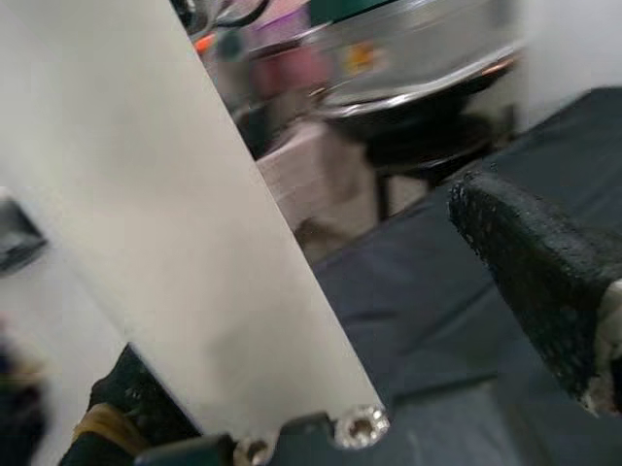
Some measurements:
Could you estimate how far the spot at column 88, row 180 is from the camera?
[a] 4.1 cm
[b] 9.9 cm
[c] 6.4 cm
[c] 6.4 cm
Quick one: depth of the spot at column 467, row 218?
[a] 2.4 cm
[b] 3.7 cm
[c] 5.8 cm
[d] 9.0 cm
[d] 9.0 cm
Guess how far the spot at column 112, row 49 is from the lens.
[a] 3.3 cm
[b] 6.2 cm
[b] 6.2 cm
